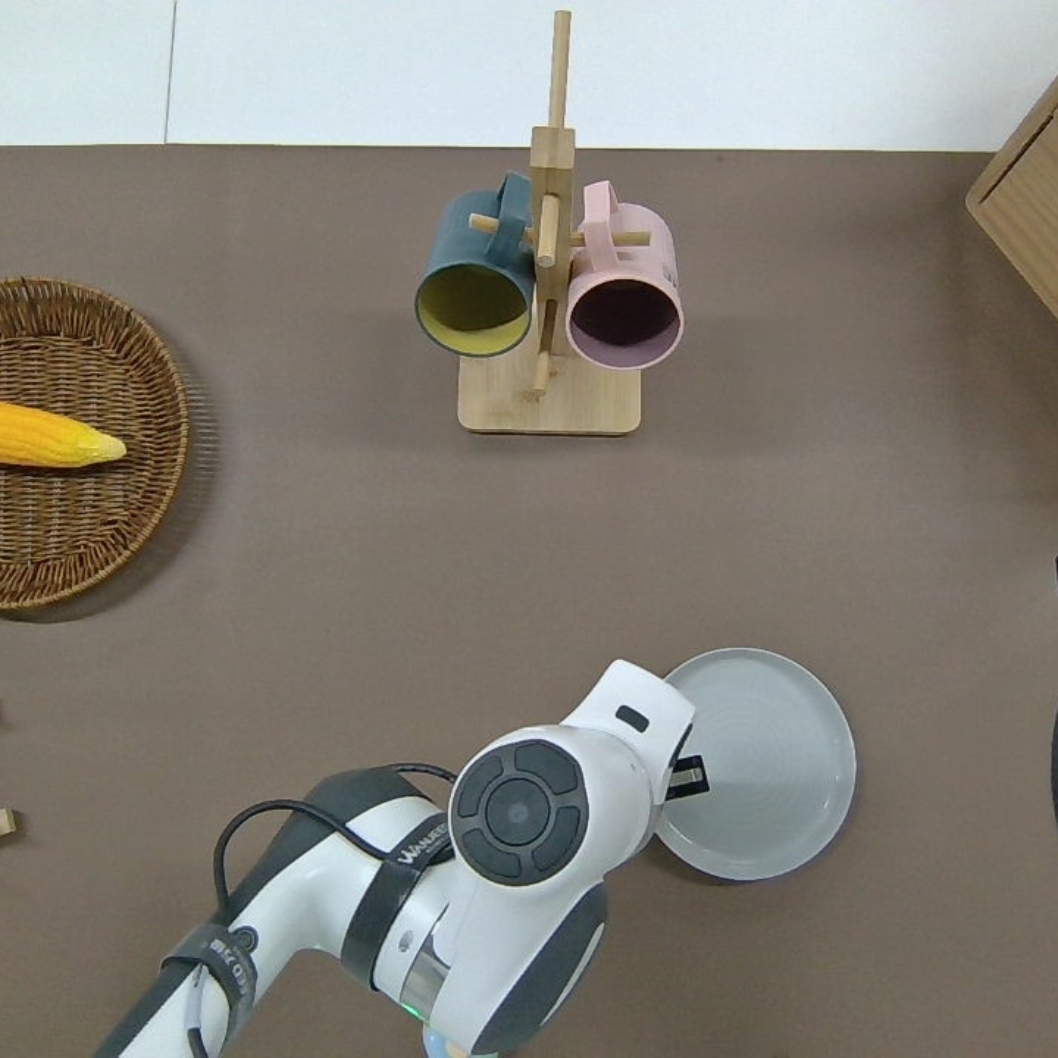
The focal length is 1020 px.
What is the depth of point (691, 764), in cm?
74.2
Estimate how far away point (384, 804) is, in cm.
56.6
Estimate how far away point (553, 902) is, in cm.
50.5
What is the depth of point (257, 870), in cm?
52.9
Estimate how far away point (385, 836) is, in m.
0.549
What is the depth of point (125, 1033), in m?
0.443
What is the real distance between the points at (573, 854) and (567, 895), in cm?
3.8
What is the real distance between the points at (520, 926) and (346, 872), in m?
0.102
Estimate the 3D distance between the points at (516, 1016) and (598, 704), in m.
0.193
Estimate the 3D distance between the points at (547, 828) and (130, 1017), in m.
0.200
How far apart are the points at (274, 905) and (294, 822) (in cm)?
5.0
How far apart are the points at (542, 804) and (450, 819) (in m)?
0.047
